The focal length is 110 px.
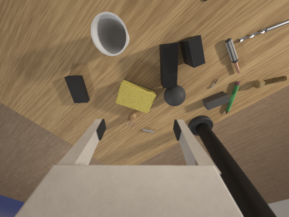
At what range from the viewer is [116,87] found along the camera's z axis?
36.3 cm

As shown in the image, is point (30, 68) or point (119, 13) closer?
point (119, 13)

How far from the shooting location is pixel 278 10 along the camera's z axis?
26.5 centimetres

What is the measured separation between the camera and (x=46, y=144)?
1695 mm

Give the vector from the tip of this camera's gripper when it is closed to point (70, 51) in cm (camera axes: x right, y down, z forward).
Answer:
(-20.5, -17.8, 19.0)

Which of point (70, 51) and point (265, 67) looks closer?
point (70, 51)

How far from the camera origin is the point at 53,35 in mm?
292

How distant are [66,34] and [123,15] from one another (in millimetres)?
160

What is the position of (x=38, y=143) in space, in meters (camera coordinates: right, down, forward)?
(-1.638, 0.532, 1.680)

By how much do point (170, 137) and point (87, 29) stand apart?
18.22 inches

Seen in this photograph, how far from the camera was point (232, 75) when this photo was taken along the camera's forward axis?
0.34m

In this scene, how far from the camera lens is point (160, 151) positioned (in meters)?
0.52

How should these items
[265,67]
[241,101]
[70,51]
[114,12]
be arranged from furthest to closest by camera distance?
[241,101]
[265,67]
[70,51]
[114,12]

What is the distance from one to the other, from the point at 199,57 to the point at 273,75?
0.29 metres

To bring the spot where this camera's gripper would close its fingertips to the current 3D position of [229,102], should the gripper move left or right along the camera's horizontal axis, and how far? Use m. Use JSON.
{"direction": "right", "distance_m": 0.302}

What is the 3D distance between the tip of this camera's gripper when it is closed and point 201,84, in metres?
0.32

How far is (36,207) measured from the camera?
37 millimetres

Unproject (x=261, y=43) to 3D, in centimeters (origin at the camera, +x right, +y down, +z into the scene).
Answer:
(32.3, -17.8, 29.9)

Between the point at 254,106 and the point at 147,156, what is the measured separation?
1591 millimetres

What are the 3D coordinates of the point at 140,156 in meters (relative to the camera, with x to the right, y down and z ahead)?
(-0.021, 0.239, 0.542)

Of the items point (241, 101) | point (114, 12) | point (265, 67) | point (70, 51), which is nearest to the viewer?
point (114, 12)

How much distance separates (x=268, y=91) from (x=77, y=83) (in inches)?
24.54

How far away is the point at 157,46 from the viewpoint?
0.996ft

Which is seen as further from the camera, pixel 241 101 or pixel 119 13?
pixel 241 101

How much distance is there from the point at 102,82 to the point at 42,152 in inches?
88.60

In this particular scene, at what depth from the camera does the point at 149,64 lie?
32.7 cm
